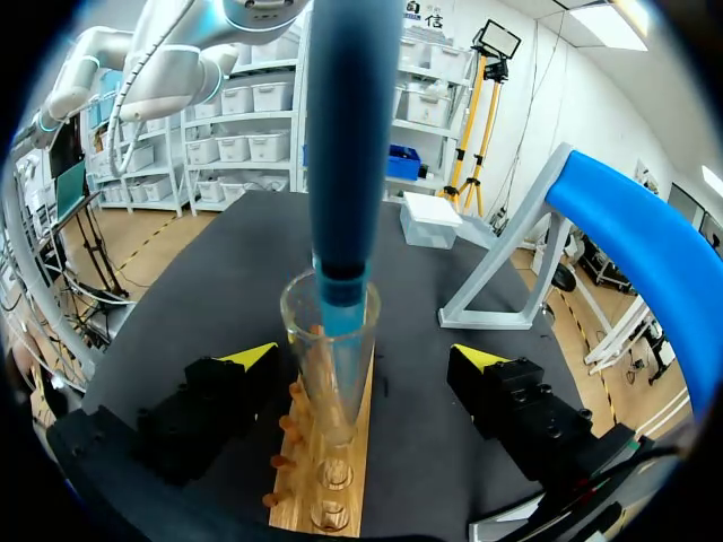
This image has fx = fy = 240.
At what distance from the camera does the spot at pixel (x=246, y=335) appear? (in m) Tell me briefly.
The depth of the spot at pixel (x=246, y=335) is 0.258 metres.
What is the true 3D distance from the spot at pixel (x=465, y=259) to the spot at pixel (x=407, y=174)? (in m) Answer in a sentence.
The direct distance between the spot at pixel (x=465, y=259) and the spot at pixel (x=407, y=174) works out to 1.297 metres.
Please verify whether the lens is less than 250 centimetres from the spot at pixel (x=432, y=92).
Yes.
